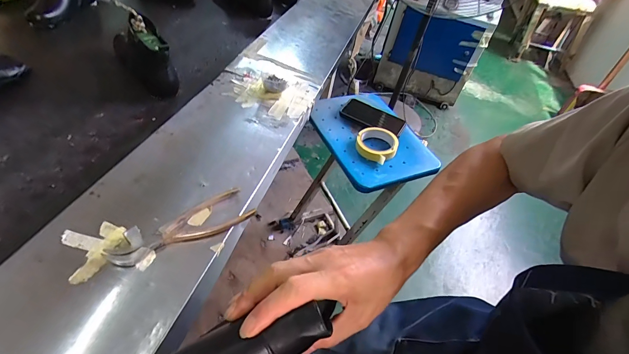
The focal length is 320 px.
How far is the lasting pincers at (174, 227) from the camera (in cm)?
44.8
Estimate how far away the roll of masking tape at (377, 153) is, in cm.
74.9
